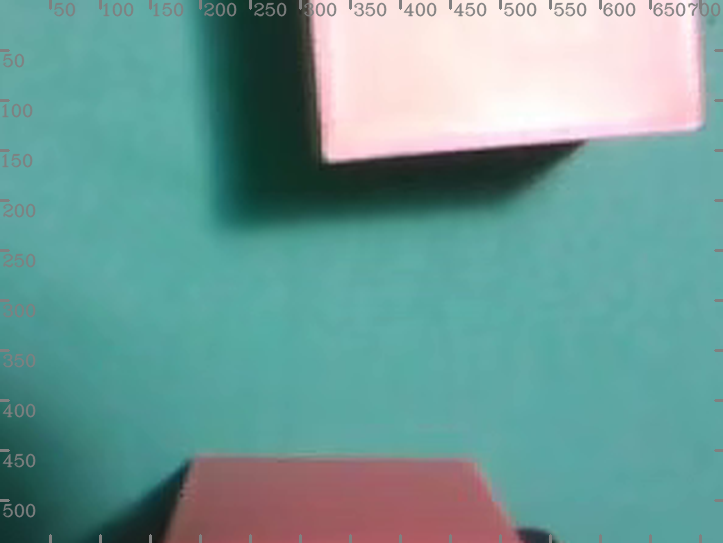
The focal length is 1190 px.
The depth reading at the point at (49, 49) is twelve centimetres.
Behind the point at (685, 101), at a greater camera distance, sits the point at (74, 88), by three centimetres.
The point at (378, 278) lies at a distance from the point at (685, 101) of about four centimetres.
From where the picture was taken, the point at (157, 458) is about thirteen centimetres away.
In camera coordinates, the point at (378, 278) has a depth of thirteen centimetres.
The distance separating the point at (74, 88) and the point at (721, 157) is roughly seven centimetres.
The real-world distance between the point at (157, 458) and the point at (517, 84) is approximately six centimetres.
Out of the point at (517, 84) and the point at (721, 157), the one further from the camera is the point at (721, 157).
